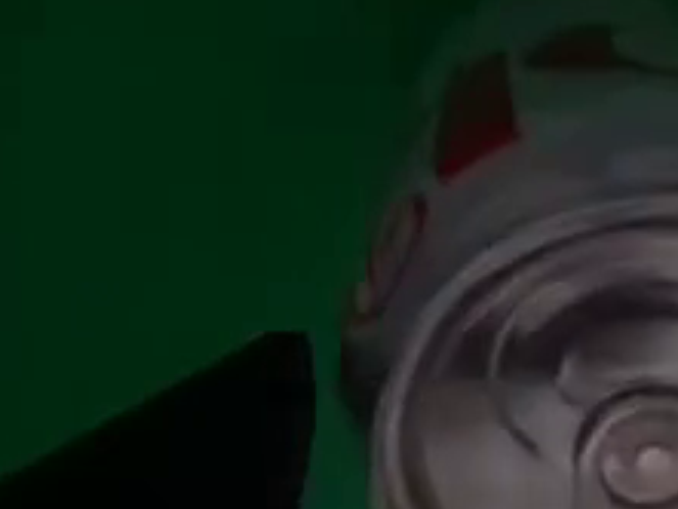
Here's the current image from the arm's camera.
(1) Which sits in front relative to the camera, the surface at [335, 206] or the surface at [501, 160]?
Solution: the surface at [501, 160]
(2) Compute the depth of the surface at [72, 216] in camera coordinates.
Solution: 230mm
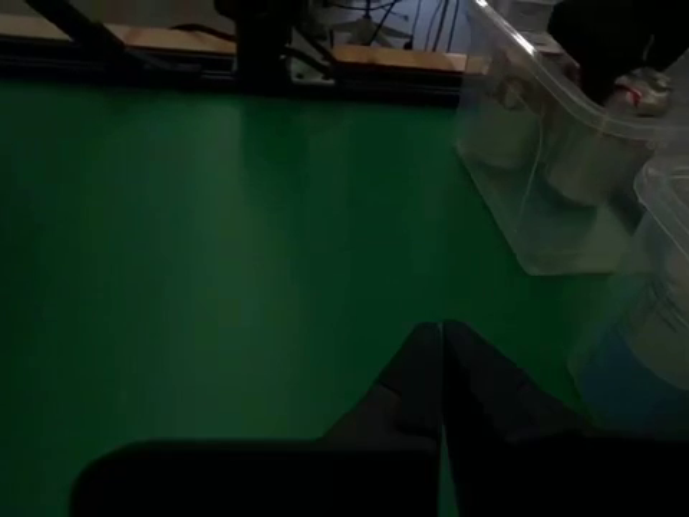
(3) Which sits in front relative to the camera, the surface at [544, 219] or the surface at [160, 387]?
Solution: the surface at [160, 387]
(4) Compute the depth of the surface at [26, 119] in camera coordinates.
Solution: 464mm
